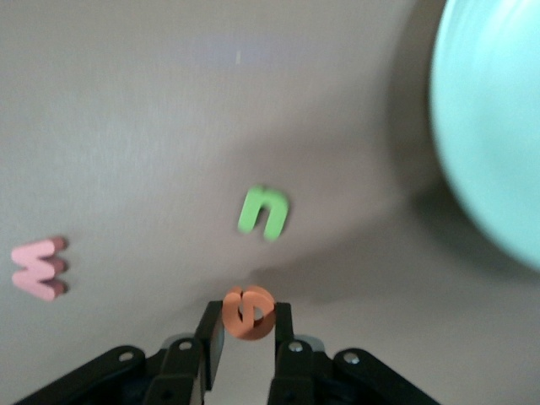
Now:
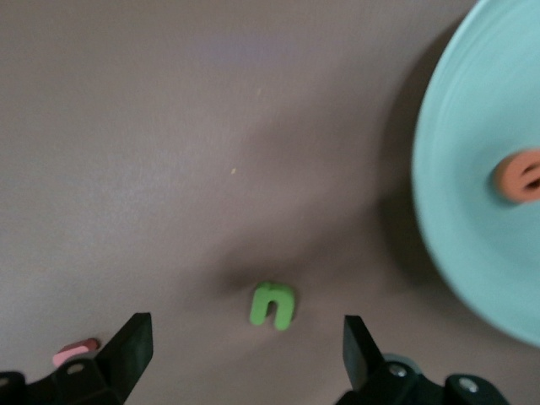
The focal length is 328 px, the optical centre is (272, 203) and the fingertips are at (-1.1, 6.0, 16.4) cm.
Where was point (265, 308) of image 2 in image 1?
[255, 213]
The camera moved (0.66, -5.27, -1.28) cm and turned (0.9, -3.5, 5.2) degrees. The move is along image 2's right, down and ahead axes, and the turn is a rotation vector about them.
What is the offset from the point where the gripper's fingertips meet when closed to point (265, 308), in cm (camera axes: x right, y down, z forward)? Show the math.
Same point in image 1: (255, 213)
Lens distortion: small
With the camera's turn undone = (255, 213) rotated by (-0.9, 3.5, -5.2) degrees = (276, 219)
Disparity in y = 219 − 308 = -89 px
Pixels from centre = 219 − 203 = 16 px
Depth = (focal length × move down − pixels from centre × move ahead) ÷ disparity = (328 × (-5.27) − 16 × (-1.28)) ÷ (-89) = (-1728.56 − (-20.48)) ÷ (-89) = -1708.08 ÷ (-89) = 19.2 cm
Right of the camera = (x − centre x) × depth ÷ focal length = (265 − 272) × 19.2 ÷ 328 = -0.4 cm
Down from the camera = (y − centre y) × depth ÷ focal length = (308 − 203) × 19.2 ÷ 328 = 6.1 cm
Offset = (right, down, depth) − fingertips = (-0.4, 6.1, 19.2) − (-1.1, 6.0, 16.4) = (0.7, 0.1, 2.8) cm
Between the fingers? no
